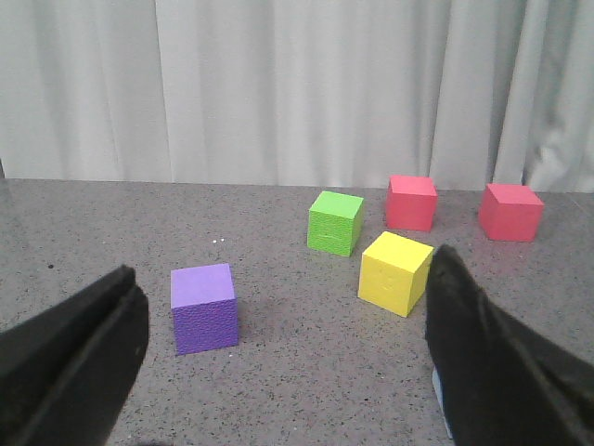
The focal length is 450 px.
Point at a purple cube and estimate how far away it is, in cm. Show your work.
Location: (202, 293)
Edges: (199, 267), (209, 348)
Apparent size = √((209 − 199)² + (348 − 267)²) = 82 px
Real size ≈ 8.1 cm
Depth = focal length × real size / apparent size = 450 × 8.1 / 82 = 44.5 cm
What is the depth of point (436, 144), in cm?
74.1
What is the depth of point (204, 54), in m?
0.698
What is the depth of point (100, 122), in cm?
75.1
